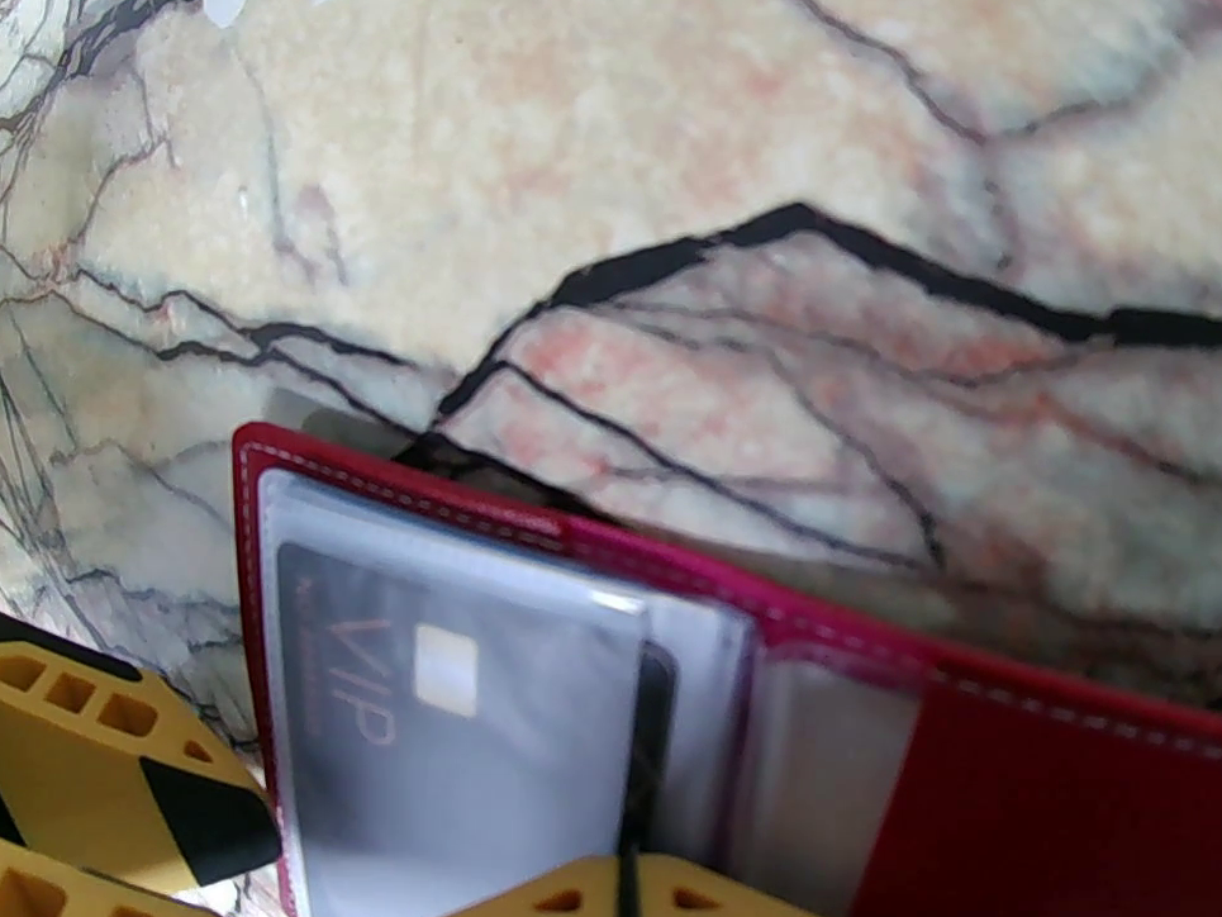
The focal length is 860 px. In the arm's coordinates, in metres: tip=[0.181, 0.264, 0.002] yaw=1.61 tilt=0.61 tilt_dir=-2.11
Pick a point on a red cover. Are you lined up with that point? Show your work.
Red cover: pixel (1104, 864)
Where the gripper would land if lowered straight down: (655, 822)
Gap right in the picture ≈ 0.050 m
Gap up in the picture ≈ 0.009 m (measured in the arm's xy plane; from this camera angle, the point appears below the landing spot)
Picture right, in the arm's axes = (cos(yaw), sin(yaw)) = (cos(1.61), sin(1.61)) = (-0.039, 0.999)
Picture up, in the arm's axes = (-sin(yaw), cos(yaw)) = (-0.999, -0.039)
Move = gap right × picture right + gap up × picture up = 0.050 × (-0.039, 0.999) + 0.009 × (-0.999, -0.039) = (-0.011, 0.050) m
New position = tip + move = (0.181, 0.264) + (-0.011, 0.050) = (0.170, 0.314) m
Length of the move = √((-0.011)² + 0.050²) = 0.051 m
Lined up (within 0.02 m)? 0.051 ≥ 0.02, so no
